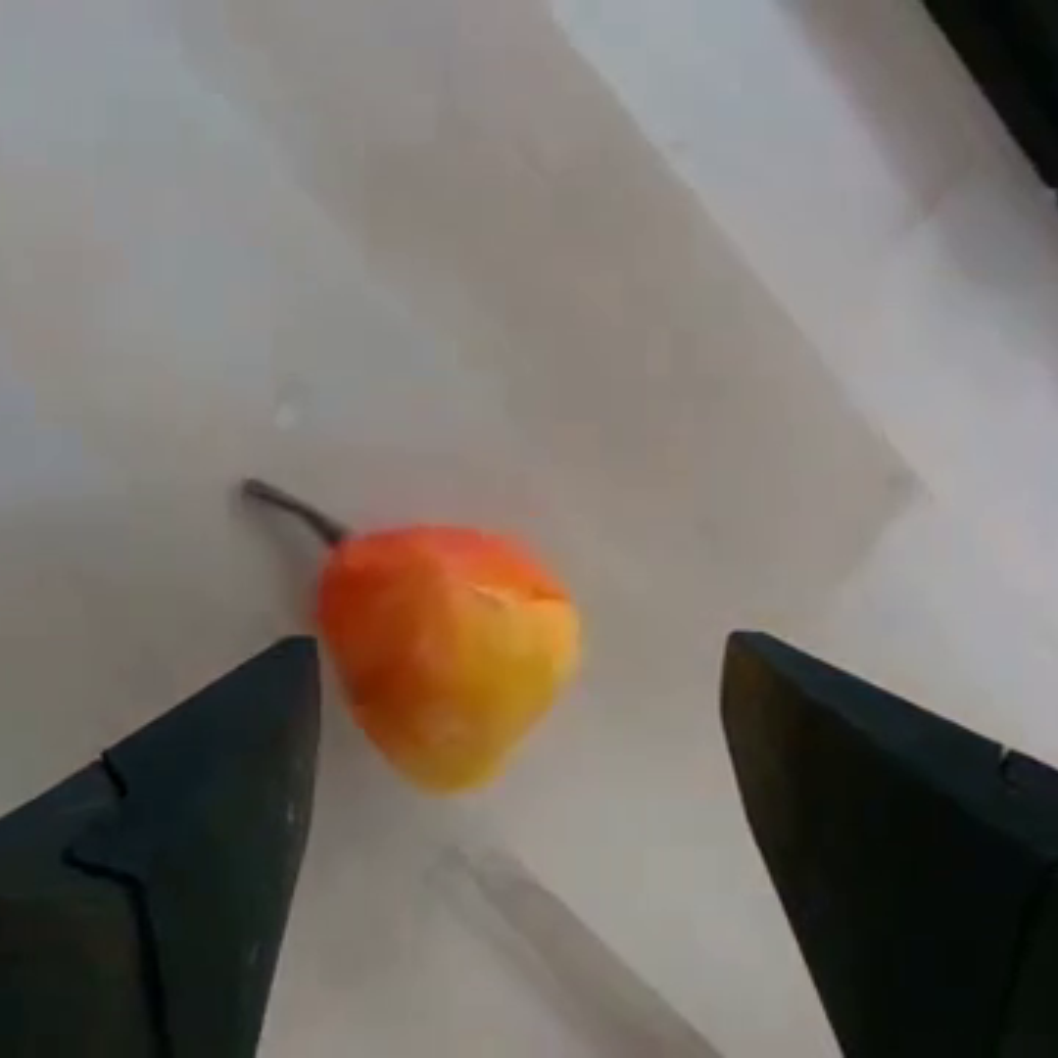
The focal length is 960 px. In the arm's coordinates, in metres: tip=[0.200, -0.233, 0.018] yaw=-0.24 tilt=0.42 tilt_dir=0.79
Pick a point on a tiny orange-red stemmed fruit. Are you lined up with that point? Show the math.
Tiny orange-red stemmed fruit: at (445, 656)
Where the gripper would land: (532, 680)
Offset right in the picture ≈ -0.011 m
Offset up in the picture ≈ 0.002 m
Picture right, in the arm's axes = (cos(yaw), sin(yaw)) = (cos(-0.24), sin(-0.24)) = (0.971, -0.238)
Picture up, in the arm's axes = (-sin(yaw), cos(yaw)) = (0.238, 0.971)
Move = offset right × picture right + offset up × picture up = -0.011 × (0.971, -0.238) + 0.002 × (0.238, 0.971) = (-0.010, 0.005) m
New position = tip + move = (0.200, -0.233) + (-0.010, 0.005) = (0.190, -0.228) m
Distance to move = √((-0.010)² + 0.005²) = 0.011 m
Lined up (within 0.02 m)? 0.011 < 0.02, so yes
